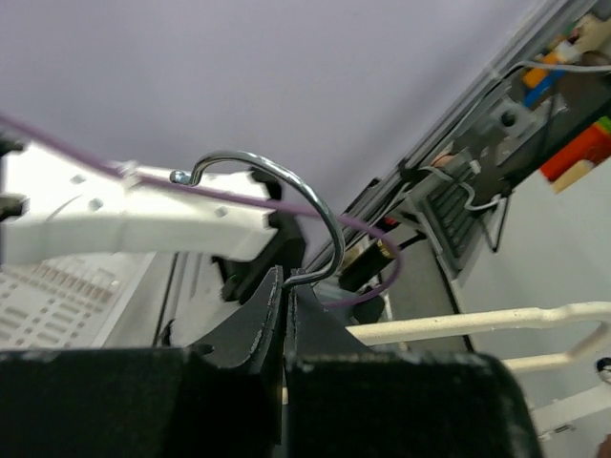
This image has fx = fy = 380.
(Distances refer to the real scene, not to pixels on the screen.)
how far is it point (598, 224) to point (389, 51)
Between point (598, 224) and point (389, 51), the distance is 2023 mm.
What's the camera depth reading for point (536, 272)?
Point (536, 272) appears at a camera distance of 2169 mm.
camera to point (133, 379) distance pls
From the lens, point (133, 379) is about 32 mm away.
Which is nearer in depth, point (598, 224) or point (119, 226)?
Of point (598, 224) and point (119, 226), the shallower in depth is point (119, 226).
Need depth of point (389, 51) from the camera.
The estimated depth of point (389, 51) from the camera is 553 mm.
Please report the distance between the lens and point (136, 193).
Point (136, 193) is at a depth of 247 mm.
